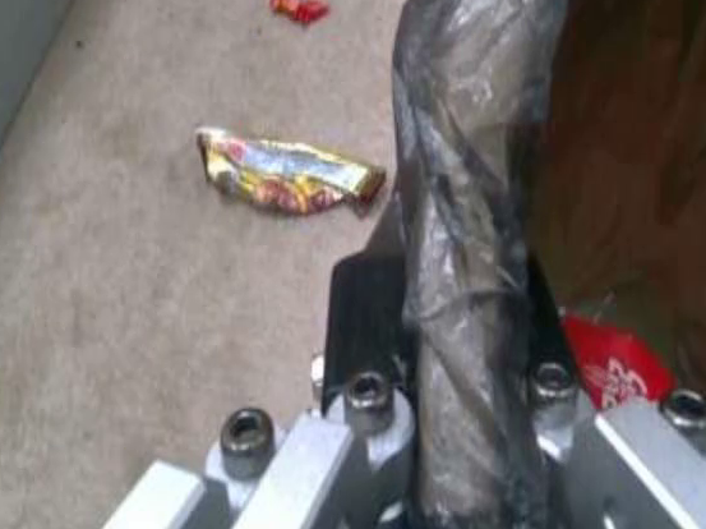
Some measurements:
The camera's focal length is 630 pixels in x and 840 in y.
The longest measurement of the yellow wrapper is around 0.191 m.
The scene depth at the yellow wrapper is 0.682 m.
